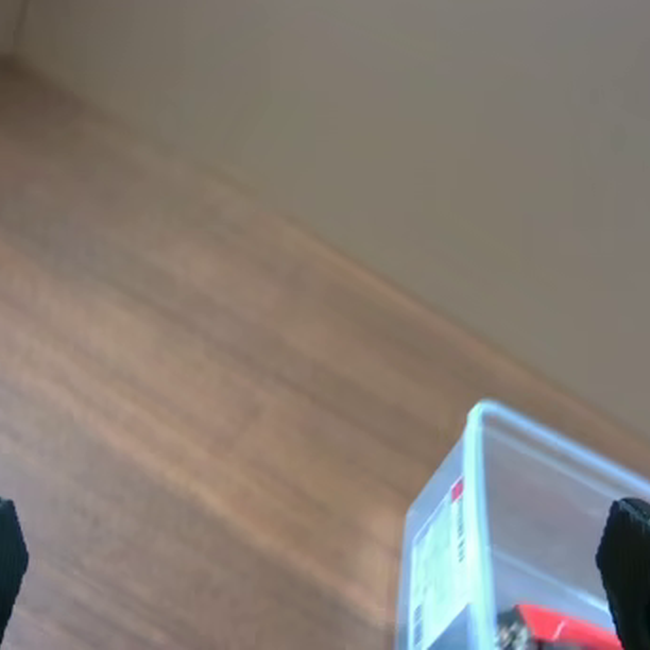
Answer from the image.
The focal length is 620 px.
- How far away along the pointing direction is the container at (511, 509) from the gripper fingertips, in cm? Format: JSON
- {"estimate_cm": 23.3}
- Figure out whether the container lies left or right of the hand. Format: JSON
- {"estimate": "right"}
